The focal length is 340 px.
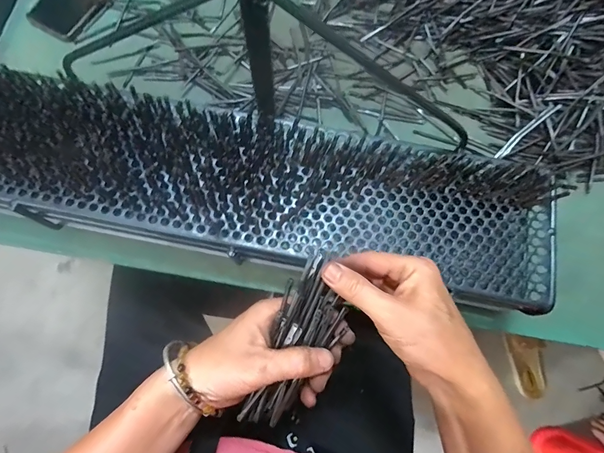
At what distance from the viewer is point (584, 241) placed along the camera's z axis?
1.431ft

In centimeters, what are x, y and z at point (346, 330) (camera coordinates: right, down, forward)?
(3.3, 7.9, 26.2)

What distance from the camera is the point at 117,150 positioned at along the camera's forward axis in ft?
1.065

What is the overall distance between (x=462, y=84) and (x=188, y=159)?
389mm

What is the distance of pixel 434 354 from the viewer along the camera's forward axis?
0.222m

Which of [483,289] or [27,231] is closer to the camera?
[483,289]

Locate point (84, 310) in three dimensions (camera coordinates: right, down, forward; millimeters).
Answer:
(-636, 246, 983)

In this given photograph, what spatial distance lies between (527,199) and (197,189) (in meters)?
0.324

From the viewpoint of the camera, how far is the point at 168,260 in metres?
0.403

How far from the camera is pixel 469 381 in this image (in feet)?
0.724

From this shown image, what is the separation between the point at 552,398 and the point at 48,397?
4.571 ft

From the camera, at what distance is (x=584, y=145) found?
1.499ft

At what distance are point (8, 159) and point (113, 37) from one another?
0.827 ft

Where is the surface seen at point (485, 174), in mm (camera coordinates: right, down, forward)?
(180, -52, 344)

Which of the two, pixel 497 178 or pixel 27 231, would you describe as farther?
pixel 27 231

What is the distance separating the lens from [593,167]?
444 millimetres

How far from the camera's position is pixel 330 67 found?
0.479 m

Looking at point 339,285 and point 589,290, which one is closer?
point 339,285

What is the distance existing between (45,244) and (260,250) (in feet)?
0.932

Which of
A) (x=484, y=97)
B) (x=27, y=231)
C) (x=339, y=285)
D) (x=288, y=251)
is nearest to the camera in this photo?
(x=339, y=285)

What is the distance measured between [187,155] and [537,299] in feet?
1.181

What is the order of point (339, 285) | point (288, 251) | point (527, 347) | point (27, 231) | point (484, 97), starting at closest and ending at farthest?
1. point (339, 285)
2. point (288, 251)
3. point (27, 231)
4. point (484, 97)
5. point (527, 347)

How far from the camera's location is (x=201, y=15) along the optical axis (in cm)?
49.6
